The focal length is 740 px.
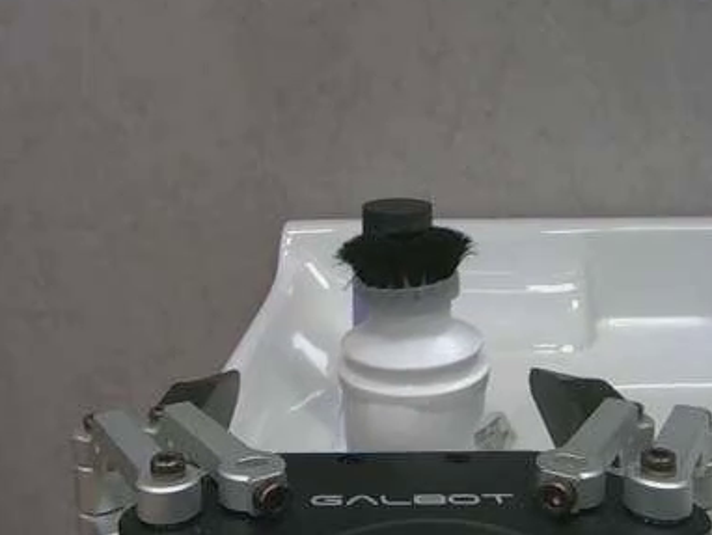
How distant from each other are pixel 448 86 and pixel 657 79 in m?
0.144

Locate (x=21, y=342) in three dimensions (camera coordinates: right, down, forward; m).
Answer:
(-0.271, 0.060, 0.595)

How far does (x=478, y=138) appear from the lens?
52.1 centimetres

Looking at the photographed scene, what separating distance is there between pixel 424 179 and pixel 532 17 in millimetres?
135

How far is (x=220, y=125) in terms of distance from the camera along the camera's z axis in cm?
53.0

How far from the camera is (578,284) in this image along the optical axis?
505 millimetres

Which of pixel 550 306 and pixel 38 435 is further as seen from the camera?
pixel 38 435

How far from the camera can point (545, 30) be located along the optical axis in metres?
0.496

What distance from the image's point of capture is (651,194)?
52.6cm

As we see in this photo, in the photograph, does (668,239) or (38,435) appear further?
(38,435)

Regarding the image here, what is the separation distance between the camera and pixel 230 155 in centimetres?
53.7

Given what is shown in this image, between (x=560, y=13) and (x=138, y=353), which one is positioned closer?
(x=560, y=13)

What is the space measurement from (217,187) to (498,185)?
0.207 meters

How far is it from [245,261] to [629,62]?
311 mm

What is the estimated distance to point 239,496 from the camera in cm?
13.7

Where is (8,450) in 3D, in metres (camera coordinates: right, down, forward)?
(-0.295, 0.154, 0.629)

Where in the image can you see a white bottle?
(412, 364)

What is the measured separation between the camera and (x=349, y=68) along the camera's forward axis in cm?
51.2
